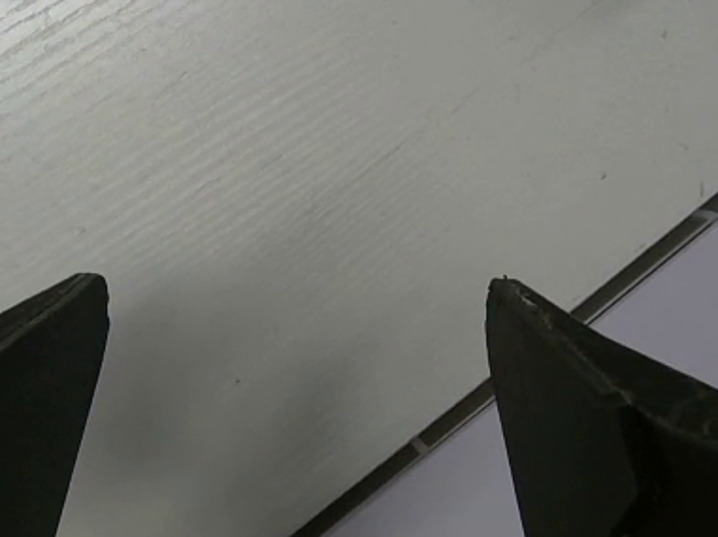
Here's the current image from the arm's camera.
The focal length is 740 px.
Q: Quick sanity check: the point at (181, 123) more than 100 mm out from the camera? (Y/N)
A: Y.
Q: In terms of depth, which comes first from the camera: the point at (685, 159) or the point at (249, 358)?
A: When the point at (685, 159) and the point at (249, 358) are compared by distance to the camera, the closer is the point at (249, 358).
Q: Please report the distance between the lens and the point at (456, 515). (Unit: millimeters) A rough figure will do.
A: The distance between the camera and the point at (456, 515) comes out to 292 mm.
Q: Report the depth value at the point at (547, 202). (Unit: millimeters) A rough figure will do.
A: The camera is separated from the point at (547, 202) by 282 mm.
